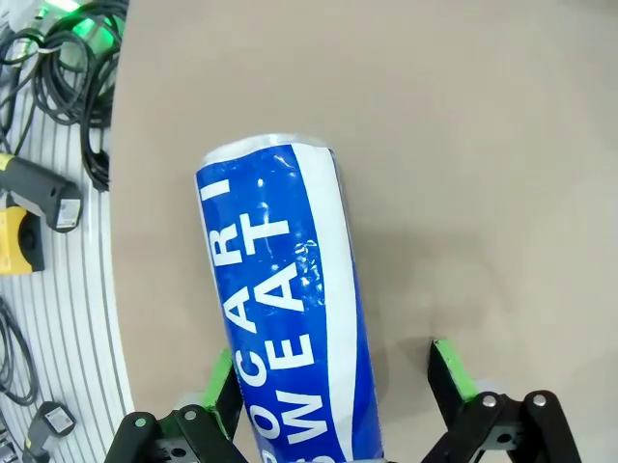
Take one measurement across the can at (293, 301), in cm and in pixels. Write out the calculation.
Physical size ≈ 4.2 cm
Opposite edges: (223, 315), (358, 289)
Size in the image = sqrt((358 - 223)^2 + (315 - 289)^2) = 137 px
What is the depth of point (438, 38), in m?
0.131
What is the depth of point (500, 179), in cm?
13.1
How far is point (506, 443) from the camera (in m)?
0.081
